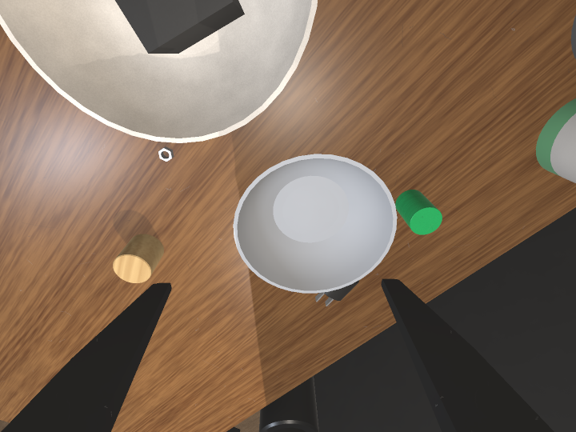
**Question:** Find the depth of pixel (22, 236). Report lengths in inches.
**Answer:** 11 in

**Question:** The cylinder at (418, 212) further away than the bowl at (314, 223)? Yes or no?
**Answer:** no

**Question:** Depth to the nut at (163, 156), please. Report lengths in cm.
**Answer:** 23 cm

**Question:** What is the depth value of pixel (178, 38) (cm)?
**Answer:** 15 cm

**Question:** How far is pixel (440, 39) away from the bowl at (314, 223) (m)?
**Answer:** 0.16 m

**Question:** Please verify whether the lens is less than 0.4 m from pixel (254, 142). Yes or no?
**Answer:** yes

